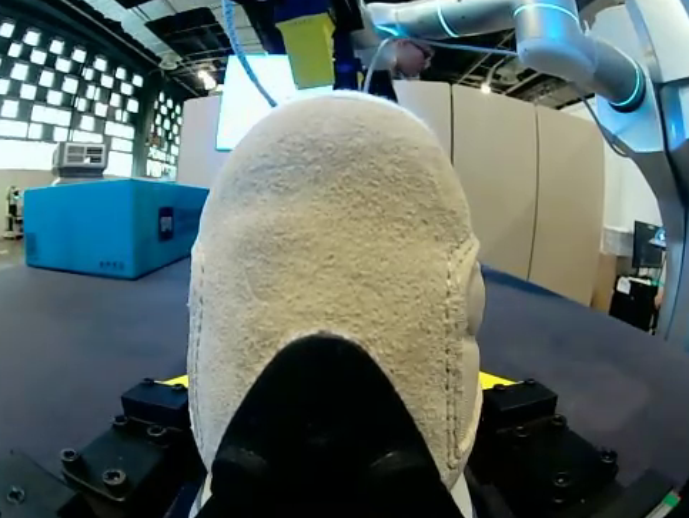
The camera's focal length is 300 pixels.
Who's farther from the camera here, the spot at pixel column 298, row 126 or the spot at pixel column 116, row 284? spot at pixel column 116, row 284
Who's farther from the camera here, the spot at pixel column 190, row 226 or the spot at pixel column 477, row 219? spot at pixel column 477, row 219
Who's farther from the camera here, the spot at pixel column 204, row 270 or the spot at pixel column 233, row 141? spot at pixel column 233, row 141
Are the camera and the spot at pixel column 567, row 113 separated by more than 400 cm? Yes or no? no
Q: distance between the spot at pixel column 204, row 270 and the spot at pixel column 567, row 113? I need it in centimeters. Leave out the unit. 303.8
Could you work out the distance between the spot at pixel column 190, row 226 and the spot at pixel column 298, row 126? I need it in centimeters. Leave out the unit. 56.8
